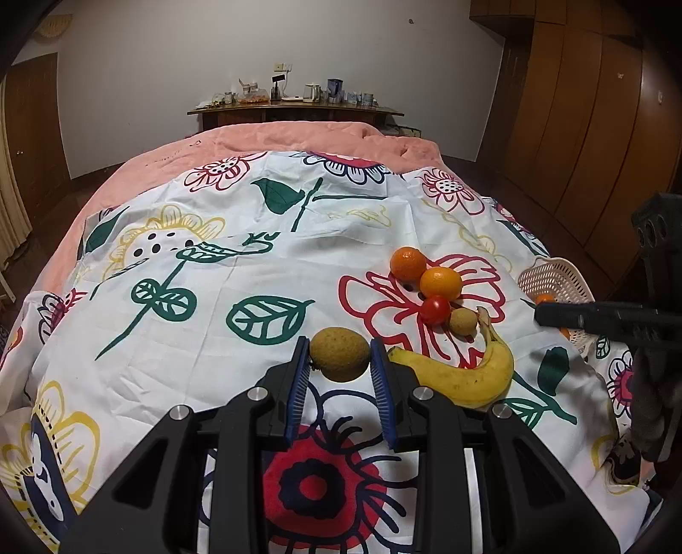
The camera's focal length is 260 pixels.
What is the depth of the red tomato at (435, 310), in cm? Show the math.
Physical size ≈ 2.9 cm
Opposite edges: (435, 295), (435, 326)
Apparent size = 326 − 295 = 31 px
Distance = focal length × physical size ÷ apparent size = 260 × 2.9 ÷ 31 = 24.3 cm
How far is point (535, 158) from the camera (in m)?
1.54
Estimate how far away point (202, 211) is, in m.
0.46
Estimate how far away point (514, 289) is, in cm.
25.9
